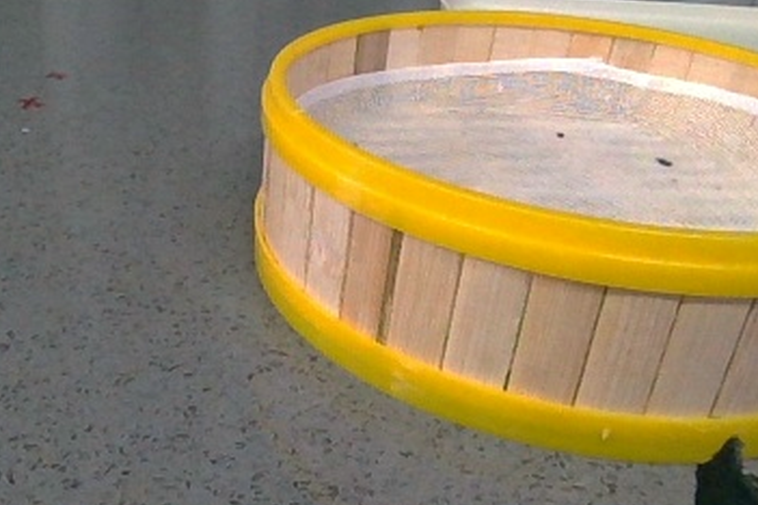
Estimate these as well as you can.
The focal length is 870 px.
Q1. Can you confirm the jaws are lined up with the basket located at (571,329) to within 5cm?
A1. no

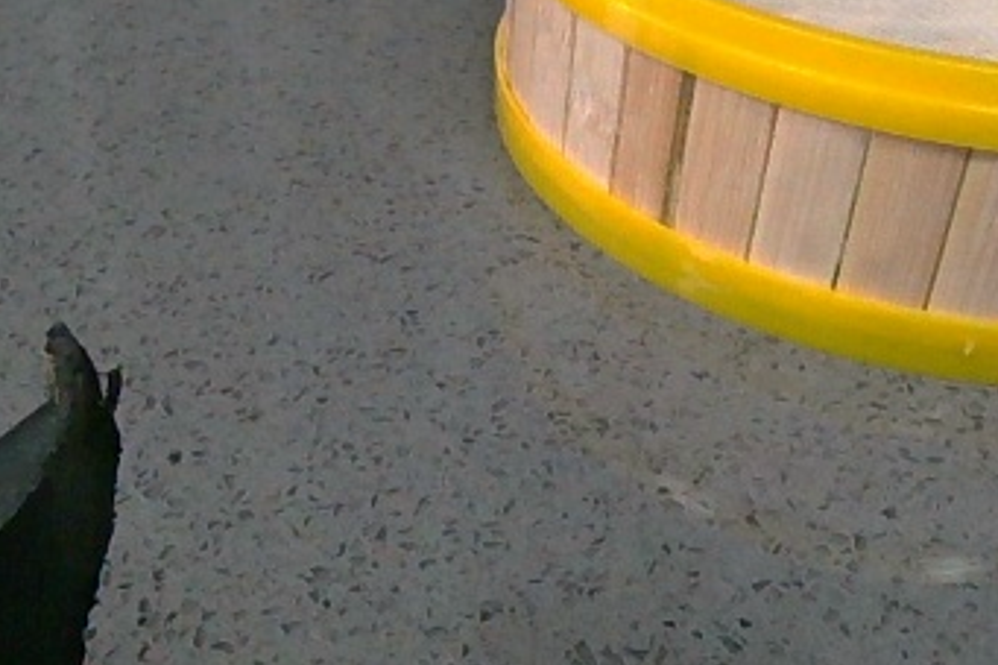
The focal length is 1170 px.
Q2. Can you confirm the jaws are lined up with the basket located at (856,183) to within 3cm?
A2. no

